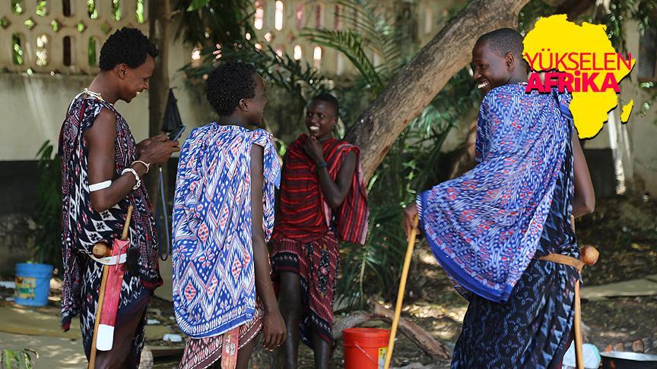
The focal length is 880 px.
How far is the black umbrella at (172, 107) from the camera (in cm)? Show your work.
Edge pixels: (173, 88), (165, 132)
True size ≈ 22.7 cm
Size in the image = √((173 − 165)² + (132 − 88)²) = 45 px
Distance from the camera = focal length × true size ÷ size in the image = 880 × 22.7 ÷ 45 = 443.9 cm
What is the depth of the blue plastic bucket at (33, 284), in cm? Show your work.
Edge pixels: (33, 263), (33, 306)
True size ≈ 33.8 cm
Size in the image = 306 − 263 = 43 px
Distance from the camera = focal length × true size ÷ size in the image = 880 × 33.8 ÷ 43 = 691.7 cm
